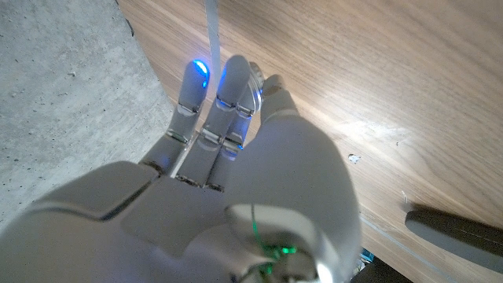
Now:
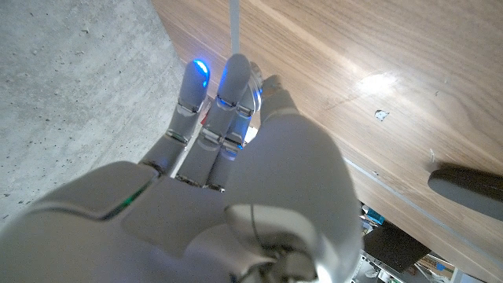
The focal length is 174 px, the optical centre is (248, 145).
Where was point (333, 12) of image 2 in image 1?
[301, 73]
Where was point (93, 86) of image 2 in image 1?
[73, 125]
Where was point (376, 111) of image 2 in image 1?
[348, 154]
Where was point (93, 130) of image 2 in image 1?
[68, 167]
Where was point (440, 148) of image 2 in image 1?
[410, 191]
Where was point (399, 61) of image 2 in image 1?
[361, 115]
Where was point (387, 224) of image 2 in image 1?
[376, 261]
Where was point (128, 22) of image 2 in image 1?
[117, 66]
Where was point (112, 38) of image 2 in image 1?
[99, 80]
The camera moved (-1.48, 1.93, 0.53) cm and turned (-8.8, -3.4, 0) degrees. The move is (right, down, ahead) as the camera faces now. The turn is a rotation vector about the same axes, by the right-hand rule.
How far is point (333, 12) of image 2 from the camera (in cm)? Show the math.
In image 1: (301, 73)
Lens distortion: small, but non-square pixels can throw off triangulation
Estimated depth ~ 18.5 cm
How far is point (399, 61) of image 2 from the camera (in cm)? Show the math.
In image 1: (361, 115)
Lens distortion: small, but non-square pixels can throw off triangulation
Estimated depth ~ 18.7 cm
